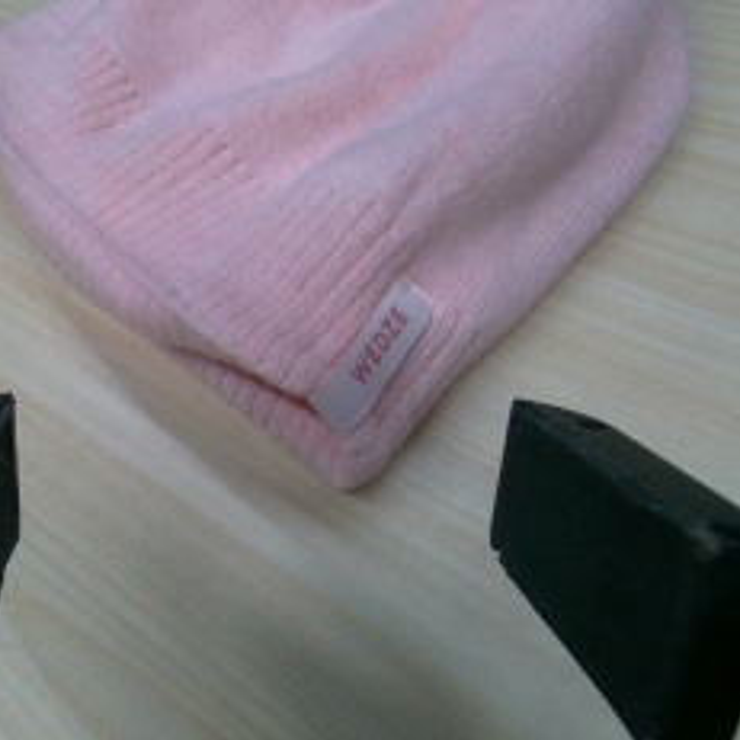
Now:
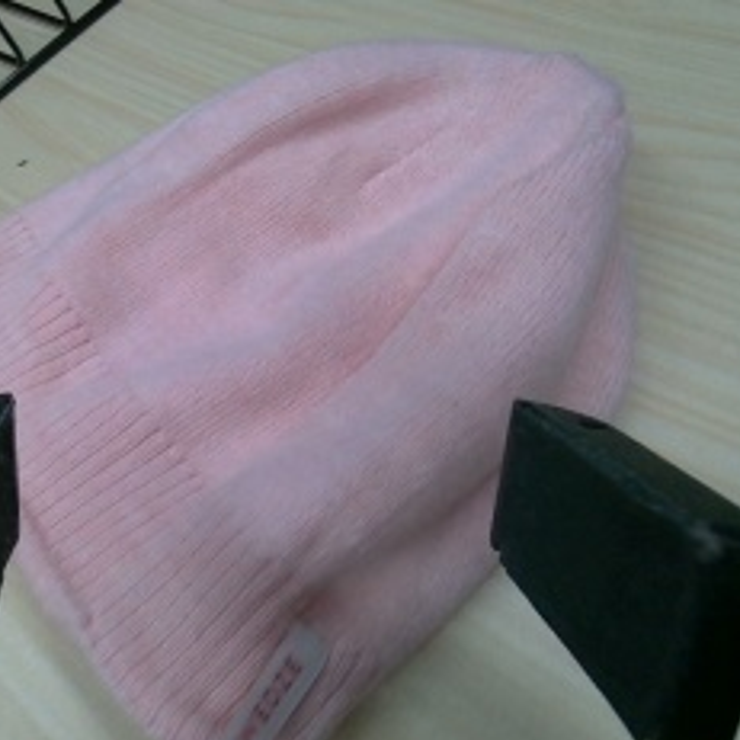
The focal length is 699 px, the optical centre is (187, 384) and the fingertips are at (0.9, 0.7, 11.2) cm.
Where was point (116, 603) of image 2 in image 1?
[204, 277]
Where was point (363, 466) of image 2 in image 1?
[459, 115]
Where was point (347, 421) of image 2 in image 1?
[431, 98]
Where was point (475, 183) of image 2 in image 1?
out of view
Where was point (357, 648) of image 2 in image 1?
[458, 308]
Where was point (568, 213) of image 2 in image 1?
out of view
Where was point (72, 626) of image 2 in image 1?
[160, 296]
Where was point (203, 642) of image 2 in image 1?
[306, 291]
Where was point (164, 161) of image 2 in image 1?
out of view
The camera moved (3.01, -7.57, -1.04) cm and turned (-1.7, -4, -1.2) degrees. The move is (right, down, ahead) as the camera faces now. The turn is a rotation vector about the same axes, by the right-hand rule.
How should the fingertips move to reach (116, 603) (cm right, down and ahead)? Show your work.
Same point in image 1: (204, 277)
Lens distortion: small
With the camera's turn undone = (204, 277) rotated by (1.7, 4, 1.2) degrees = (256, 256)
Disparity in y = 256 - 603 = -347 px
Pixels from centre = 256 - 384 = -128 px
Depth = (focal length * move down - pixels from centre * move ahead) / disparity = (699 * (-7.57) - (-128) * (-1.04)) / (-347) = (-5291.43 - 133.12) / (-347) = -5424.55 / (-347) = 15.6 cm
Right of the camera = (x - centre x) * depth / focal length = (116 - 187) * 15.6 / 699 = -1.6 cm
Down from the camera = (y - centre y) * depth / focal length = (603 - 384) * 15.6 / 699 = 4.9 cm
From the fingertips = (right, down, depth) - fingertips = (-1.6, 4.9, 15.6) - (0.9, 0.7, 11.2) = (-2.5, 4.2, 4.4) cm
Is that point where the fingertips would close? no
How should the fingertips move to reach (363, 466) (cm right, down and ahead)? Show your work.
Same point in image 1: (459, 115)
Lens distortion: small
With the camera's turn undone = (459, 115) rotated by (1.7, 4, 1.2) degrees = (527, 89)
Disparity in y = 89 - 466 = -377 px
Pixels from centre = 89 - 384 = -295 px
Depth = (focal length * move down - pixels from centre * move ahead) / disparity = (699 * (-7.57) - (-295) * (-1.04)) / (-377) = (-5291.43 - 306.8) / (-377) = -5598.23 / (-377) = 14.8 cm
Right of the camera = (x - centre x) * depth / focal length = (363 - 187) * 14.8 / 699 = 3.7 cm
Down from the camera = (y - centre y) * depth / focal length = (466 - 384) * 14.8 / 699 = 1.7 cm
From the fingertips = (right, down, depth) - fingertips = (3.7, 1.7, 14.8) - (0.9, 0.7, 11.2) = (2.8, 1.0, 3.6) cm
Is that point where the fingertips would close? no
